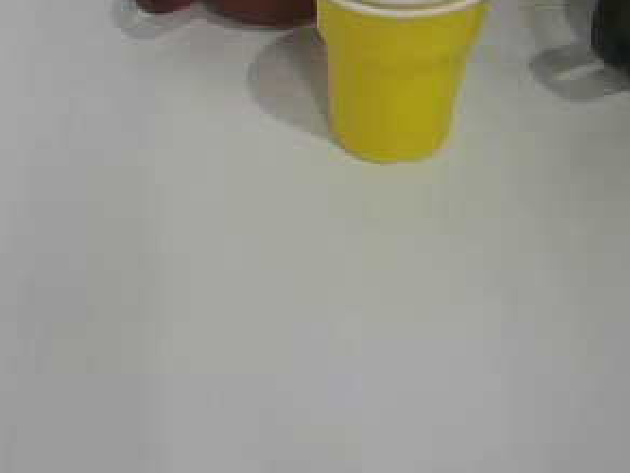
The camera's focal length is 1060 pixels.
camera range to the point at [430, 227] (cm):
40.2
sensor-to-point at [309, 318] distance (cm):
36.9
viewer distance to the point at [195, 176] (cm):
42.2
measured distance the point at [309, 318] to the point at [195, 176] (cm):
8.8
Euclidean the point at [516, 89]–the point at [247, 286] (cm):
15.7
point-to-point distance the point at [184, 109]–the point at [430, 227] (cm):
12.1
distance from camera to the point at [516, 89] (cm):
46.2
